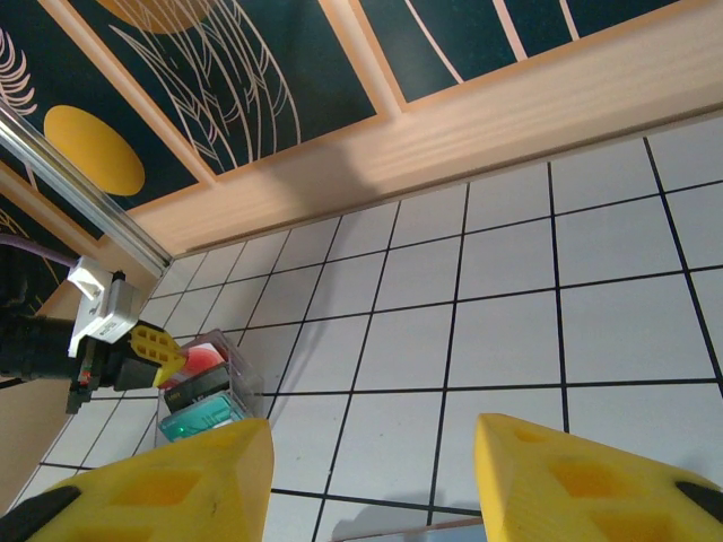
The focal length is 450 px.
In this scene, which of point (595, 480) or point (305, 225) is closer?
point (595, 480)

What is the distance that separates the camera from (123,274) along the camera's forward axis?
40.1 cm

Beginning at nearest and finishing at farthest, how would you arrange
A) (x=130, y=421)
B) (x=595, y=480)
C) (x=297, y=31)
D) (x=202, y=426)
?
(x=595, y=480), (x=202, y=426), (x=297, y=31), (x=130, y=421)

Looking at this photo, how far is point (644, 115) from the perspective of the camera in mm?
506

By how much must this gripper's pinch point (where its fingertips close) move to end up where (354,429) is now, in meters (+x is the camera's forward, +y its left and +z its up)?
(0.326, 0.009, -0.110)

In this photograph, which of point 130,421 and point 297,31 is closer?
point 297,31

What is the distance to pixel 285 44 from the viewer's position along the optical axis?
54.7 centimetres

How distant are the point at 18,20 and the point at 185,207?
0.34m

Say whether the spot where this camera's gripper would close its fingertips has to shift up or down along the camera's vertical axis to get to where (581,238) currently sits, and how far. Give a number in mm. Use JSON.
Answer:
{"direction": "up", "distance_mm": 71}

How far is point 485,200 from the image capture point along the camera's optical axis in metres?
0.54

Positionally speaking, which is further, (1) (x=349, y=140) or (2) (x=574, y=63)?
(1) (x=349, y=140)

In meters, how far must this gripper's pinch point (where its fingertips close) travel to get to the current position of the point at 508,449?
0.03

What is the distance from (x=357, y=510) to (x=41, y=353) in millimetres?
307

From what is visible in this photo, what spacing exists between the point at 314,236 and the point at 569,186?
14.12 inches

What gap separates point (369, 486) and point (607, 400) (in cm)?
20.0

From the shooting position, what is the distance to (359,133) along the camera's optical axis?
0.62 m

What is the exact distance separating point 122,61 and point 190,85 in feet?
0.33

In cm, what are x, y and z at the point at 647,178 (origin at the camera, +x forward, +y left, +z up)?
(44.5, -28.9, 9.8)

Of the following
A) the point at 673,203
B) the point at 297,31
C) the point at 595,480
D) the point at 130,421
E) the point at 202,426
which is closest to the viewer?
the point at 595,480

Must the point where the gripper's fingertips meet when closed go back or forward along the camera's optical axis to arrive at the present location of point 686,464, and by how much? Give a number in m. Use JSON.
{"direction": "forward", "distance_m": 0.188}

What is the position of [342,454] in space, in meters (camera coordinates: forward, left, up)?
(0.408, 0.017, -0.164)

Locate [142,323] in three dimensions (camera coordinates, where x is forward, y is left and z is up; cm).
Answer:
(45.4, 22.3, -4.9)

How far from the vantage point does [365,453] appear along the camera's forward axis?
0.40 meters

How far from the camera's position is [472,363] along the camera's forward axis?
405 mm

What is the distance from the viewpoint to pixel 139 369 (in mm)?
429

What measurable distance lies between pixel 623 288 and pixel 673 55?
269 millimetres

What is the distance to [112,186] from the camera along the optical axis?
82.0 centimetres
